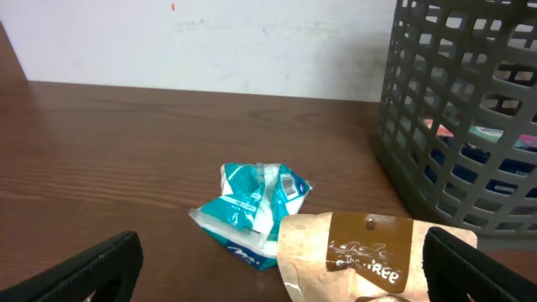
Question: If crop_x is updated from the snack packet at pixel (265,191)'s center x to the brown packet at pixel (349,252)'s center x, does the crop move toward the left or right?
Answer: right

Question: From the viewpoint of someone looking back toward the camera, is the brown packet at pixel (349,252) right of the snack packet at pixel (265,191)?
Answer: no

